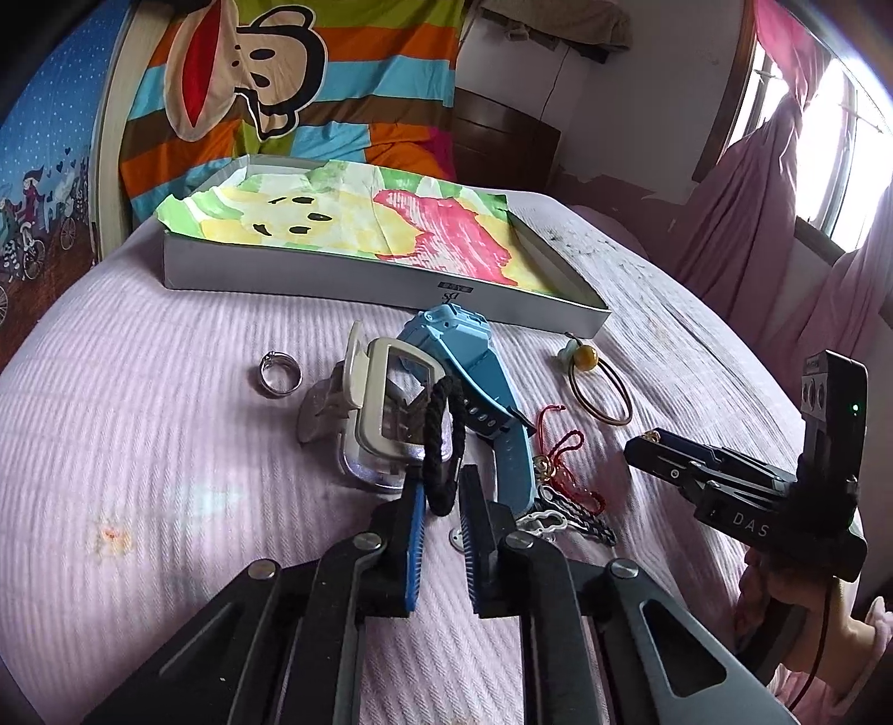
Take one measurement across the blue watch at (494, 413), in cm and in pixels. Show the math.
True size: about 9.2 cm
Endpoints: (430, 309), (535, 480)
Size in the image = sqrt((535 - 430)^2 + (480 - 309)^2) = 201 px
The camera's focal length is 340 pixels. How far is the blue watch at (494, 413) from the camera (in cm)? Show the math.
Distance = focal length * true size / size in the image = 340 * 9.2 / 201 = 15.6 cm
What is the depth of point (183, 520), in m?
0.08
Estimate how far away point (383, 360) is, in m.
0.14
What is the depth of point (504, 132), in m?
1.31
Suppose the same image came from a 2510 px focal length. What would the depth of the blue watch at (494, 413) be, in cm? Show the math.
Distance = focal length * true size / size in the image = 2510 * 9.2 / 201 = 114.9 cm
